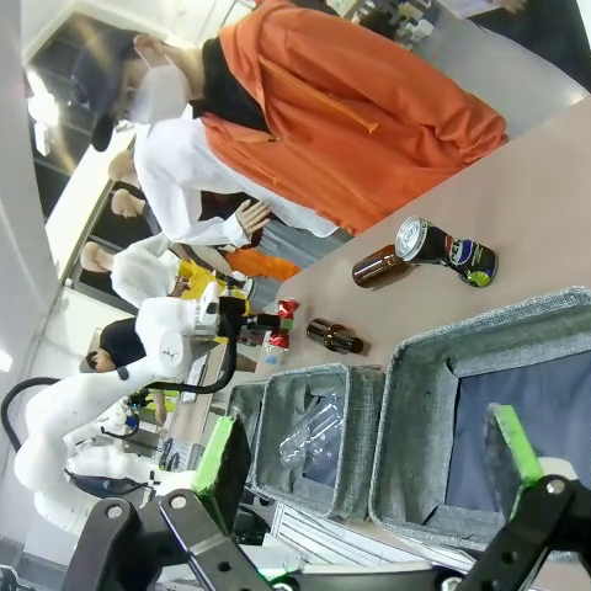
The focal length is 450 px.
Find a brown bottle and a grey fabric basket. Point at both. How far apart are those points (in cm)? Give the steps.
Brown bottle: pixel (379, 267), depth ≈ 77.2 cm
Grey fabric basket: pixel (288, 388), depth ≈ 83.7 cm
Gap across the image ≈ 28.0 cm
Depth gap = 83.7 - 77.2 = 6.5 cm
Distance = √(gap across the image² + depth gap²) = √(28.0² + 6.5²) = 28.7 cm
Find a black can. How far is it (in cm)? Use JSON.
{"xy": [420, 243], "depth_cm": 51.6}
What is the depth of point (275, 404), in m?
0.826
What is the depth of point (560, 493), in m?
0.090
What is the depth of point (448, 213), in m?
0.719
